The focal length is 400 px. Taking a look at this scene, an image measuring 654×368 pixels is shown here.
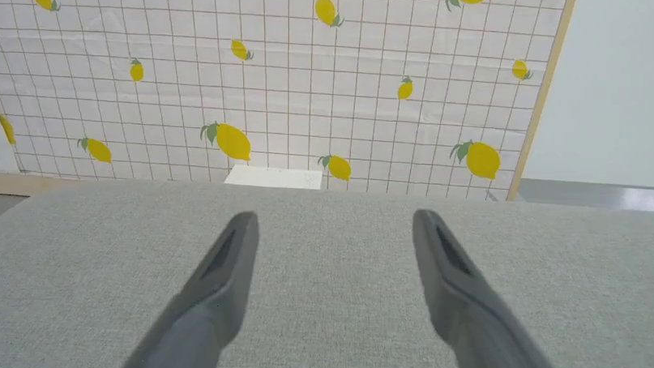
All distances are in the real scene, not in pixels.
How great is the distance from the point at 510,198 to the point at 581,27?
1.488 feet

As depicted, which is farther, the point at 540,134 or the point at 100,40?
the point at 540,134

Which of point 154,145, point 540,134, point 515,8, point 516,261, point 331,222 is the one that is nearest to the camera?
point 516,261

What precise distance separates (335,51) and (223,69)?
0.254m

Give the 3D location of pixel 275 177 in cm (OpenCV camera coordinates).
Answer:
(-12.6, -1.6, 97.4)

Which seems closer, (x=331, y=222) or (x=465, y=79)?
(x=331, y=222)

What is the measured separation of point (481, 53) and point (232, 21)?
0.535m

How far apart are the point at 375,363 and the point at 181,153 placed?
881 mm

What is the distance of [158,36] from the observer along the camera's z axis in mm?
872

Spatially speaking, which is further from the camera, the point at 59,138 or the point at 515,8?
the point at 59,138

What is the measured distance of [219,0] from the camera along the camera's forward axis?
83.2 cm

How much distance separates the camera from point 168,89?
928 mm

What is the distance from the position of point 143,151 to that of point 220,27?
1.245 feet

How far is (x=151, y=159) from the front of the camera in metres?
1.019

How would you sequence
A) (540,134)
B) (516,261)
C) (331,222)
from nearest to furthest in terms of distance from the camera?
(516,261) → (331,222) → (540,134)

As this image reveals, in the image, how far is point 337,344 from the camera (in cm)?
25.8

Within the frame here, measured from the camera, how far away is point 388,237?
1.213 feet

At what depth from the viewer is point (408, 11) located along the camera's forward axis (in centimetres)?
83.0

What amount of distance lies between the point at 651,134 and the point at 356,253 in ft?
3.886

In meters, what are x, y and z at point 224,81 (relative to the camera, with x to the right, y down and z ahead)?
(-0.234, -0.236, 0.914)

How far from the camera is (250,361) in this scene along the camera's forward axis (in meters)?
0.246

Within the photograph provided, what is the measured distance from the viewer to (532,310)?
0.293 meters

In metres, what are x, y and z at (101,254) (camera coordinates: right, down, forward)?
(-0.197, 0.061, 0.341)
